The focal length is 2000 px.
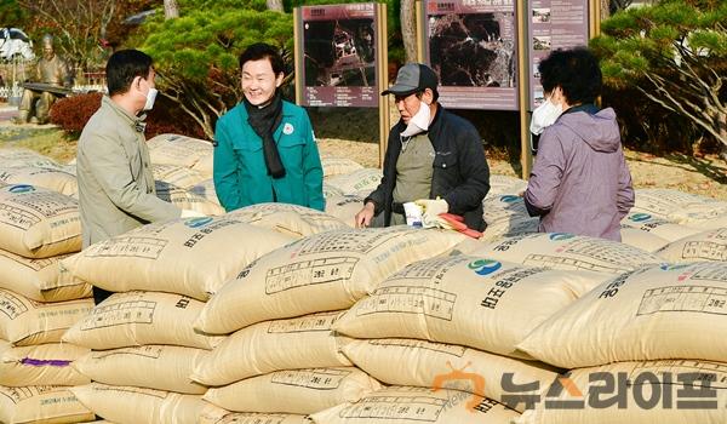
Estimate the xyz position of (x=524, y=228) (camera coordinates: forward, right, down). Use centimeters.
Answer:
(926, 74, 8)

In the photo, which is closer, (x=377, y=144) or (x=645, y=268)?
(x=645, y=268)

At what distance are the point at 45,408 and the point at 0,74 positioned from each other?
44.7 meters

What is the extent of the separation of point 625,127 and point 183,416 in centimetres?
1509

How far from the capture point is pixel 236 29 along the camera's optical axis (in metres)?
27.5

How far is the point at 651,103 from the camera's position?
21.5 meters

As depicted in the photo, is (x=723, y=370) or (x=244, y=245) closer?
(x=723, y=370)

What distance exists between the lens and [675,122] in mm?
21813

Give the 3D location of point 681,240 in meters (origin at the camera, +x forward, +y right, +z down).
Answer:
(8.90, 1.42, 0.13)

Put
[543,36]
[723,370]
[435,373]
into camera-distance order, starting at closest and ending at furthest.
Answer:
[723,370], [435,373], [543,36]

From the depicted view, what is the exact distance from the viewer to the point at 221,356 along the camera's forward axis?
288 inches

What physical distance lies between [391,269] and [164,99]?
23097 mm

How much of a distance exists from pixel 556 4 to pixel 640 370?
46.0 ft

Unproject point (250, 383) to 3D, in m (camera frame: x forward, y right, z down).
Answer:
(7.22, -0.41, 0.62)

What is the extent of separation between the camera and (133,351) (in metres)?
8.04

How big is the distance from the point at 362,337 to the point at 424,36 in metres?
15.2

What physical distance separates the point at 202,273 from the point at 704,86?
12.9m

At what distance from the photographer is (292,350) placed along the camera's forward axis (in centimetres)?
693

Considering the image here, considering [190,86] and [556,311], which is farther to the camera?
[190,86]

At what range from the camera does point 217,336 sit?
24.6ft

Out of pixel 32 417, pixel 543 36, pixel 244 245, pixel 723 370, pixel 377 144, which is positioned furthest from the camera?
pixel 377 144

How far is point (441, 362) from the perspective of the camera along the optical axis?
20.3 feet

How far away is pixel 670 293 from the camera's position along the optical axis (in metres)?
5.46
